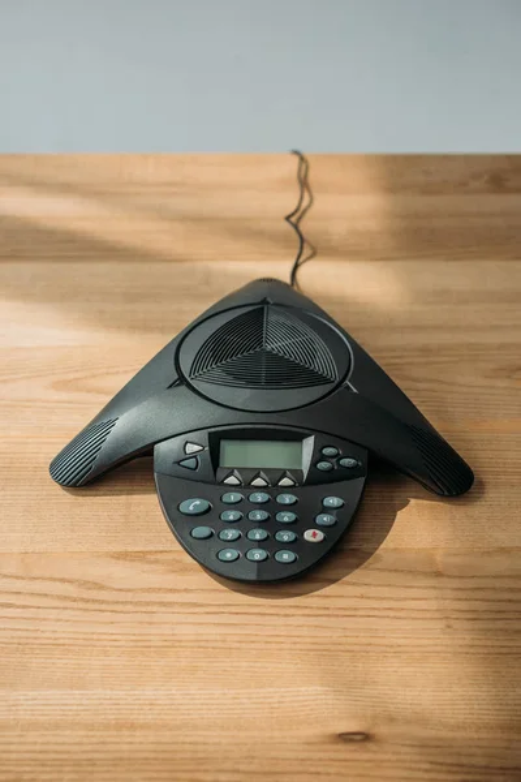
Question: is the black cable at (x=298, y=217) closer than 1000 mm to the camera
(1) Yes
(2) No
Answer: (2) No

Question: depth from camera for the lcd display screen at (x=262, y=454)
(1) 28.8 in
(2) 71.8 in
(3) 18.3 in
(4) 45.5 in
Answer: (4) 45.5 in

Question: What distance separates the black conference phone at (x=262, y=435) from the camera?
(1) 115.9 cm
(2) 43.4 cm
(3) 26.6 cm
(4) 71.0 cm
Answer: (1) 115.9 cm

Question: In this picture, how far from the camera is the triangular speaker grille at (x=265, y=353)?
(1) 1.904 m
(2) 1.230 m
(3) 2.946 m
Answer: (2) 1.230 m

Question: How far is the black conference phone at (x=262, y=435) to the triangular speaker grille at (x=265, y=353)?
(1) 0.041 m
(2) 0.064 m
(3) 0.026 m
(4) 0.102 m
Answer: (4) 0.102 m

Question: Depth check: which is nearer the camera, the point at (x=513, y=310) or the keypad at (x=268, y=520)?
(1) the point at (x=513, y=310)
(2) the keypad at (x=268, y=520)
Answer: (2) the keypad at (x=268, y=520)

